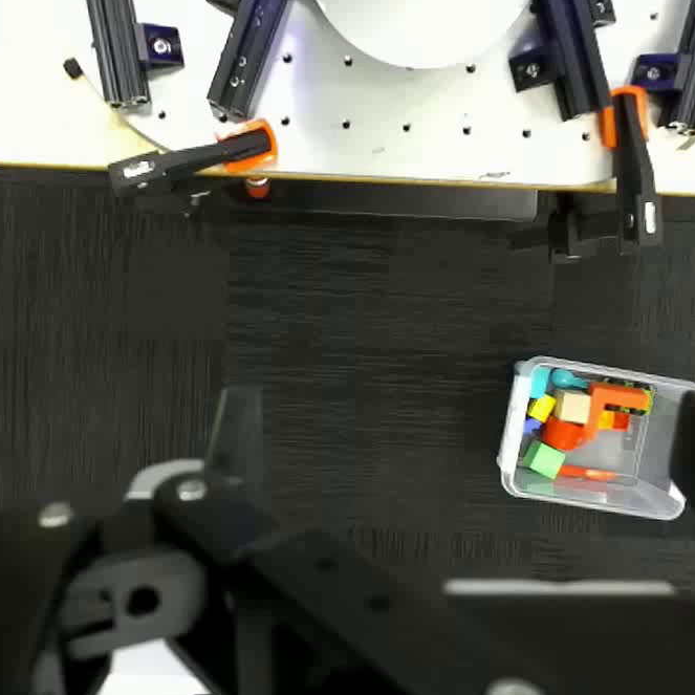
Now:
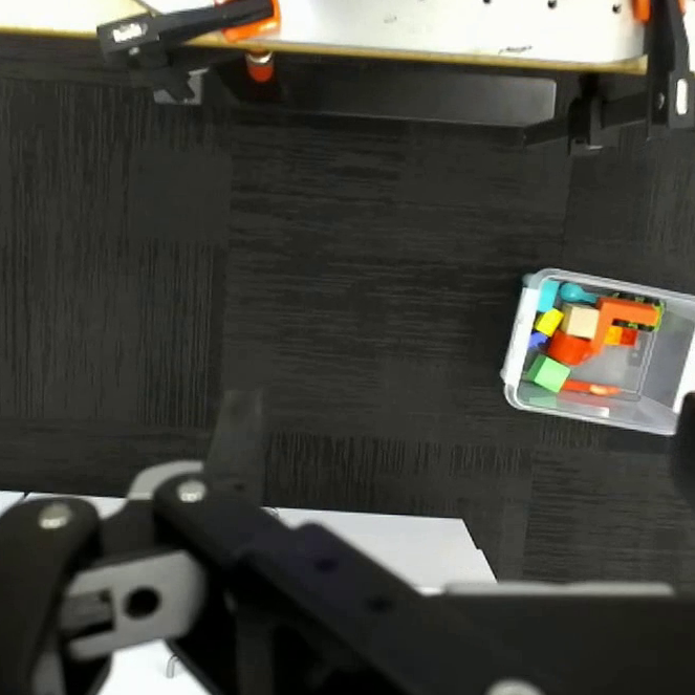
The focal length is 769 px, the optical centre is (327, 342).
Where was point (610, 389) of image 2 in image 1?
[606, 473]
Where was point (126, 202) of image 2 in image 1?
[125, 299]
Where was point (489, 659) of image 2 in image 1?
on the gripper
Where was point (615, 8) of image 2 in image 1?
[585, 136]
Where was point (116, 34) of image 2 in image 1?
[127, 171]
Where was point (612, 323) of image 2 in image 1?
[604, 408]
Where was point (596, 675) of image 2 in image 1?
on the gripper
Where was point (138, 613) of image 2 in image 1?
on the gripper
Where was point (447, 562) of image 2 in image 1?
hidden
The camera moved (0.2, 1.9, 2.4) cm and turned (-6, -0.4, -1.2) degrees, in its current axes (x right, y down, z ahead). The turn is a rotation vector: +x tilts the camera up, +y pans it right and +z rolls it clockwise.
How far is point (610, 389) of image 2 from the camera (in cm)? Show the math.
Same point in image 1: (606, 473)
Lens distortion: small
With the camera's turn undone = (606, 473) rotated by (6, 0.4, 1.2) degrees = (607, 397)
Disparity in y = 397 - 389 = 8 px, too small to triangulate
Estimated depth ≈ 149.3 cm
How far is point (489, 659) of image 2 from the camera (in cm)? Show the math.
Same point in image 1: it moves with the camera, so can't triangulate
Estimated depth ≈ 7.5 cm
